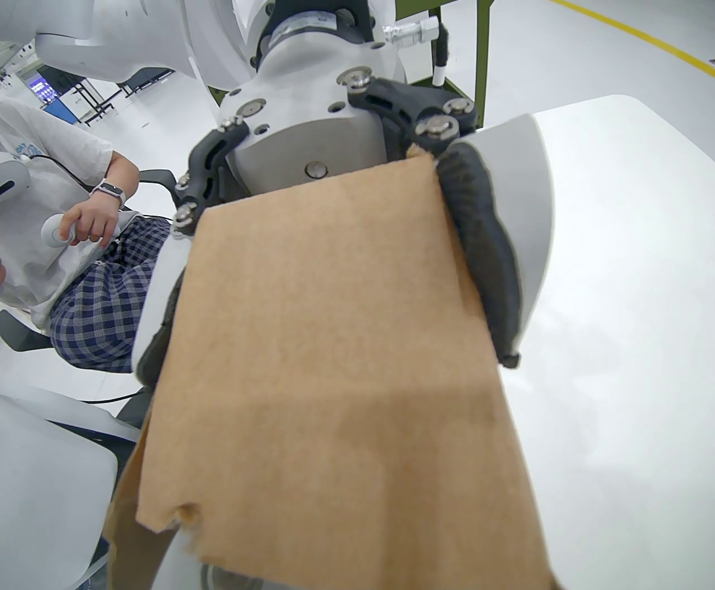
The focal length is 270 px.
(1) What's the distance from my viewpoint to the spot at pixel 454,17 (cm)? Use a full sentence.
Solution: The spot at pixel 454,17 has a depth from the camera of 233.3 centimeters.
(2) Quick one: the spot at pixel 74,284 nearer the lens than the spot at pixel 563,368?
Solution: no
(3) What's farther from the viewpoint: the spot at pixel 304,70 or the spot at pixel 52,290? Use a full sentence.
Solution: Between the spot at pixel 304,70 and the spot at pixel 52,290, the more distant from the lens is the spot at pixel 52,290.
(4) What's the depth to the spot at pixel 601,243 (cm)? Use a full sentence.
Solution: The distance from the camera to the spot at pixel 601,243 comes out to 26.9 centimeters.
